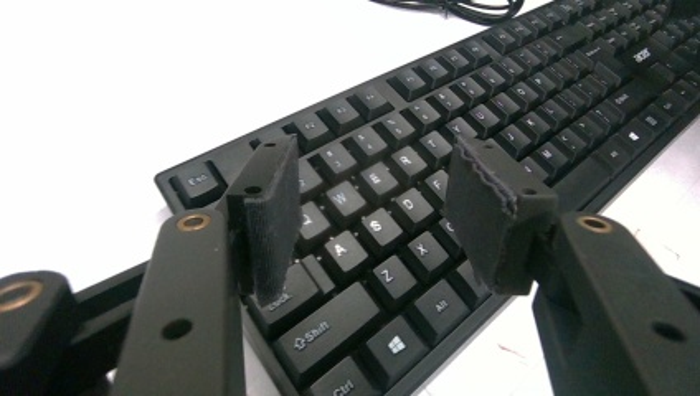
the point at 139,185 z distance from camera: 0.164 m
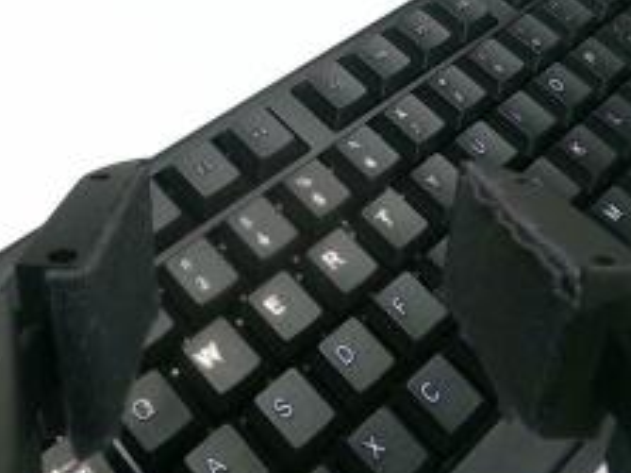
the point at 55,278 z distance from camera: 0.074 m
